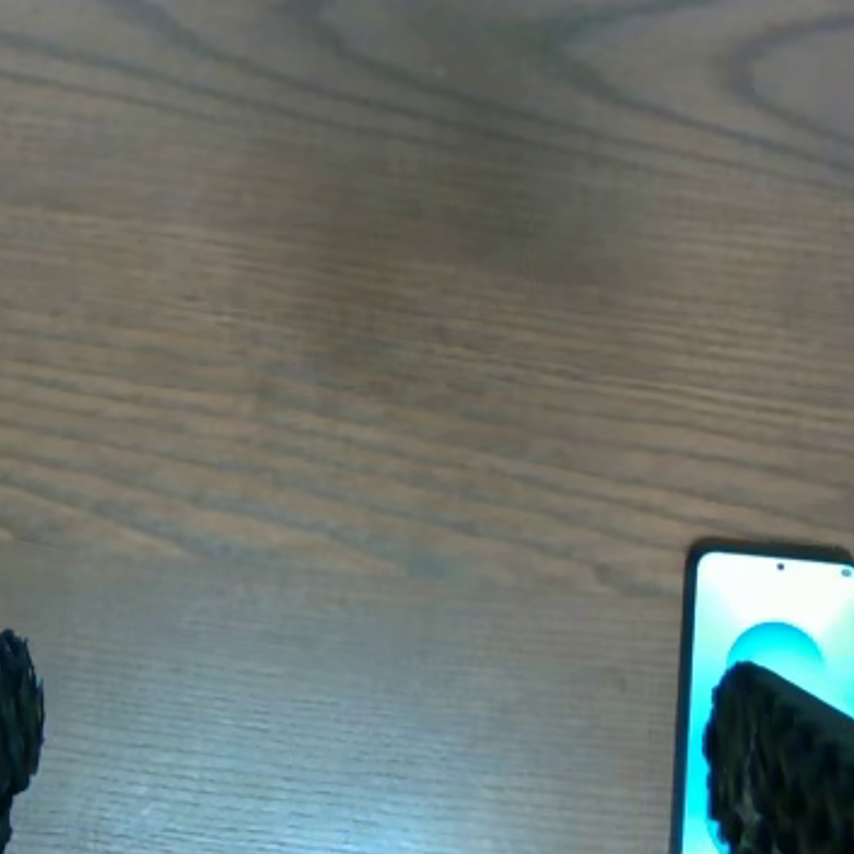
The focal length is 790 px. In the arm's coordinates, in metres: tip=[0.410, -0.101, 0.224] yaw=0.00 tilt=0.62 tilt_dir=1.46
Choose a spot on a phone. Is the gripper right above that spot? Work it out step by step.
Phone: pixel (773, 613)
Where the gripper would land: (325, 607)
Error right in the image ~ 0.185 m
Error up in the image ~ -0.002 m
Image right, in the arm's axes = (cos(yaw), sin(yaw)) = (cos(0.00), sin(0.00)) = (1.000, 0.000)
Image up, in the arm's axes = (-sin(yaw), cos(yaw)) = (0.000, 1.000)
Move = error right * image right + error up * image up = 0.185 * (1.000, 0.000) + (-0.002) * (0.000, 1.000) = (0.185, -0.002) m
New position = tip + move = (0.410, -0.101) + (0.185, -0.002) = (0.595, -0.103) m
Length of the move = sqrt(0.185**2 + (-0.002)**2) = 0.185 m
Lined up (within 0.02 m)? 0.185 >= 0.02, so no
